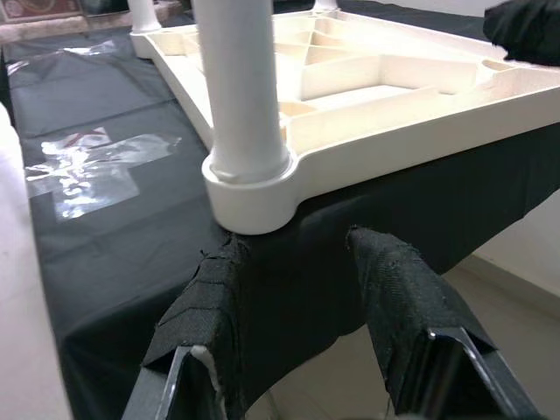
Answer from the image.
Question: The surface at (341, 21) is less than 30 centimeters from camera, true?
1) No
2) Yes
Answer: 1)

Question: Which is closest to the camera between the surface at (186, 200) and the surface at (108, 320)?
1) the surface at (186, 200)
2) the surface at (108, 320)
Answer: 2)

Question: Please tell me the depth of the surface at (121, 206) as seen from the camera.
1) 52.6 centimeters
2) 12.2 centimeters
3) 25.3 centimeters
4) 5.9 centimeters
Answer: 3)

